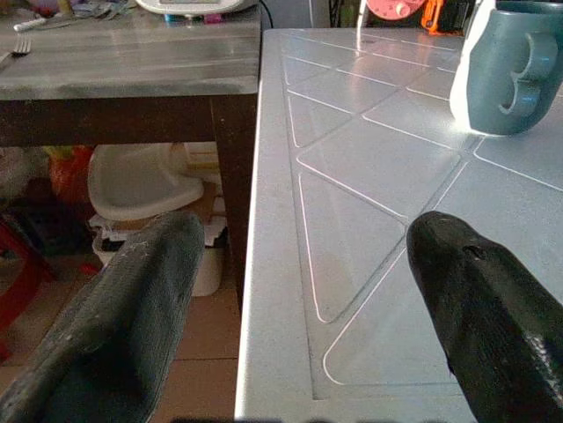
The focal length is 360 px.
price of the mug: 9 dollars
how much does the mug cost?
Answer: 9 dollars
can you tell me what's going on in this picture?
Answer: a gripper's two dark fingers are over the edge of a light gray table with a diamond-like line pattern and a blue-gray mug on it, next to another table with a fork on top and containers stored underneath.
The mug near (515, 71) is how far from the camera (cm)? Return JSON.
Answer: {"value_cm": 25.8}
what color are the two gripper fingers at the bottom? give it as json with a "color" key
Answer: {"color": "black"}
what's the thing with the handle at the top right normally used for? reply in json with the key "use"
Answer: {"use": "holding drinks like coffee or tea"}
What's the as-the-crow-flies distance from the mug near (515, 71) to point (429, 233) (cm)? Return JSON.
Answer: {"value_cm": 23.8}
